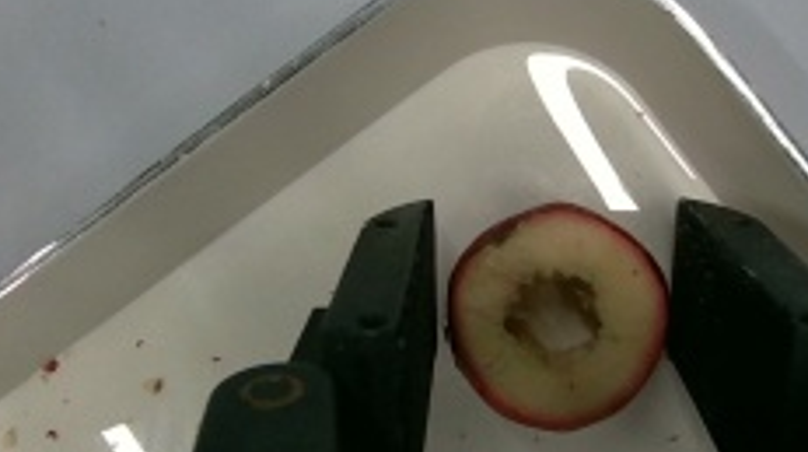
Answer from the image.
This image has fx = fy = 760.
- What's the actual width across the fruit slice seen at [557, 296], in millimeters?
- 28 mm or so.
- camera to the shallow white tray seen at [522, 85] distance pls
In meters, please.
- 0.119 m.
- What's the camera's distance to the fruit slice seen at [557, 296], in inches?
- Estimated at 3.9 in.
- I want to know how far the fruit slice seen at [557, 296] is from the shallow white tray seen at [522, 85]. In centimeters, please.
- Best guess: 3.6 cm.
